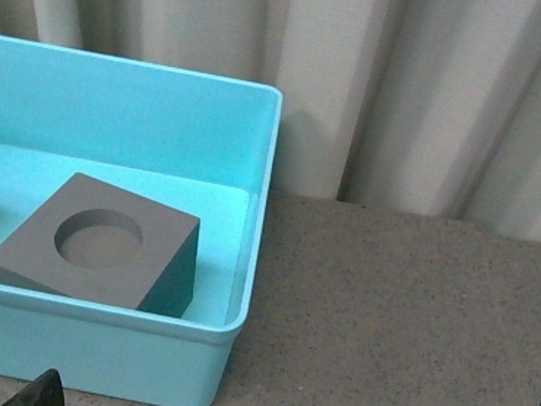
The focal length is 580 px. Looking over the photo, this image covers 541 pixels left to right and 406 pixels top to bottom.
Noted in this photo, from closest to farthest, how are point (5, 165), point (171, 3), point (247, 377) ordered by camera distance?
point (247, 377), point (171, 3), point (5, 165)

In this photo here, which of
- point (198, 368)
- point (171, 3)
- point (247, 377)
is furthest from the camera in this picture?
point (171, 3)

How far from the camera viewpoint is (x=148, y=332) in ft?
0.92

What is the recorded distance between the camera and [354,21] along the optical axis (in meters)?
0.42

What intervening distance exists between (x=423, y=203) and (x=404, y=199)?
0.058 feet

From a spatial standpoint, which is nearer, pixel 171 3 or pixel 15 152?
pixel 171 3

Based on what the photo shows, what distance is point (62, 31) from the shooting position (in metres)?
0.46

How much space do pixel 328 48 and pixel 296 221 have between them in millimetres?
143

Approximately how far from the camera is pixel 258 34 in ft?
1.58

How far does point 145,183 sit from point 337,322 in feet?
0.66

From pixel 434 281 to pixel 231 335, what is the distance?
9.60 inches

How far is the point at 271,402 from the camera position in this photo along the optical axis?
0.36 meters

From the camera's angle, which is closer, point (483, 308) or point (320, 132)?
point (483, 308)

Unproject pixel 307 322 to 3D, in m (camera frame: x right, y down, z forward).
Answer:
(0.027, 0.086, 0.415)

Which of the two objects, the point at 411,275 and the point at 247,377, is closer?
the point at 247,377

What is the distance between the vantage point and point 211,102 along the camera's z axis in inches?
18.34

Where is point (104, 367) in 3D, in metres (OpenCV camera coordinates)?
(-0.092, 0.091, 0.313)

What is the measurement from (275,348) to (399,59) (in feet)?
0.83

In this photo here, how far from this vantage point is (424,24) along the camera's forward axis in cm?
45.9

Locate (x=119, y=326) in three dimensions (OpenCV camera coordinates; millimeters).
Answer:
(-75, 61, 282)

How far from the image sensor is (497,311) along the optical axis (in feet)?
1.50

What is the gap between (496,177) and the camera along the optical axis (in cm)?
55.0

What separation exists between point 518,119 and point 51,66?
392mm
